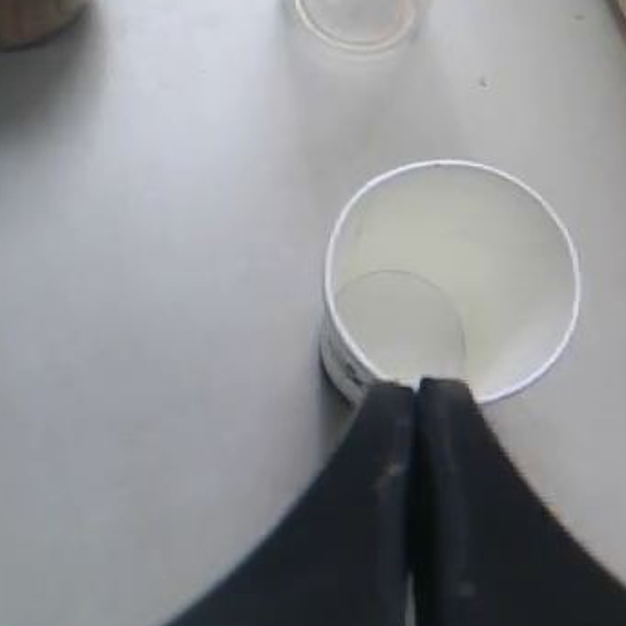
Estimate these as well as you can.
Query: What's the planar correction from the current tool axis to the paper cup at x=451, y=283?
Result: Aligning the claw with the paper cup at x=451, y=283 in gripper coordinates takes 13 mm to the right and 70 mm down.
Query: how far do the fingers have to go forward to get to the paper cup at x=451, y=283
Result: Along the gripper's pointing direction, the paper cup at x=451, y=283 lies ahead of the fingertips by 195 mm.
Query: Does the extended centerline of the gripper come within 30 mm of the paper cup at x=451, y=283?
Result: no
